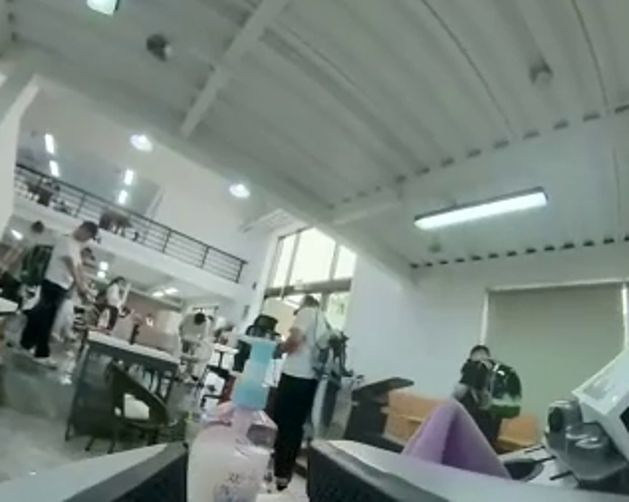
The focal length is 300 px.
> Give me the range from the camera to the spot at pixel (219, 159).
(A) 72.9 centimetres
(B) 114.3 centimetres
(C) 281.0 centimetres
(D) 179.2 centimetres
C
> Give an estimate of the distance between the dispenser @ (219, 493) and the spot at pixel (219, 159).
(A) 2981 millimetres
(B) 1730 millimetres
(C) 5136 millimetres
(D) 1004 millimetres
A
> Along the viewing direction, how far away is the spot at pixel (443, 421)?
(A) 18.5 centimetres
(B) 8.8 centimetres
A
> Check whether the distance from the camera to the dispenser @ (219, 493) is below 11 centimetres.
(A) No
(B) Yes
A
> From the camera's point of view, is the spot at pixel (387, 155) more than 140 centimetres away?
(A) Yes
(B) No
A
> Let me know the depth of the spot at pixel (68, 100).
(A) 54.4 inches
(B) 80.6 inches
B
